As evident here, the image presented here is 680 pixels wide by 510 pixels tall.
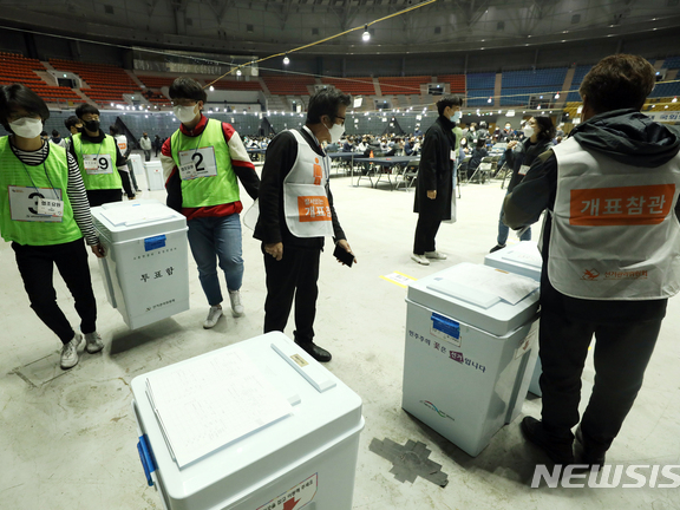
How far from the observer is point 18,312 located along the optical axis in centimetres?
245

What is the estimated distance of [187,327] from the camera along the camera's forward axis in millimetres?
2326

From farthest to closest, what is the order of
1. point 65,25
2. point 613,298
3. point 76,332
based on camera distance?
point 65,25 → point 76,332 → point 613,298

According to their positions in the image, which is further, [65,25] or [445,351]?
[65,25]

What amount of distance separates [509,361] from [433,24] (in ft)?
89.7

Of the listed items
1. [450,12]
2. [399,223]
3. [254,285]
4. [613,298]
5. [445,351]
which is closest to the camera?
[613,298]

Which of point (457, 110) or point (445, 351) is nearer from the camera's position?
point (445, 351)

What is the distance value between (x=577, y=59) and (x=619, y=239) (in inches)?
1072

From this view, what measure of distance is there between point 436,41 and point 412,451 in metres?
27.5

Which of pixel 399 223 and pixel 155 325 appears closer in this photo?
pixel 155 325

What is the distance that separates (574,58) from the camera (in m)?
21.5

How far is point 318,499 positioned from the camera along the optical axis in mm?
750

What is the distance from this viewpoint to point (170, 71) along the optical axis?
808 inches

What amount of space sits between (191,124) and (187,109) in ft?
0.36

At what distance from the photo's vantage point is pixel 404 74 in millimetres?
25053

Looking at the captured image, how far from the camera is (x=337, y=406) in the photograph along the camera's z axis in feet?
2.39

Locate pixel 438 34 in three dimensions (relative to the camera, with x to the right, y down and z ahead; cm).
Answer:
(658, -1477, 2328)

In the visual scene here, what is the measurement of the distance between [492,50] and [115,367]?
90.2ft

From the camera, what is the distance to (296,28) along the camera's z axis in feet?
73.2

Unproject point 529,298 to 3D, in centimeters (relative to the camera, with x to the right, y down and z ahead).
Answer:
(69, 16, 128)

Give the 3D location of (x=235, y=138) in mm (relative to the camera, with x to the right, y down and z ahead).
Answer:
(-646, -715, 2098)

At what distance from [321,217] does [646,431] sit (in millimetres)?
1724

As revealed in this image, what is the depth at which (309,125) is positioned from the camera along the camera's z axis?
1.61 meters
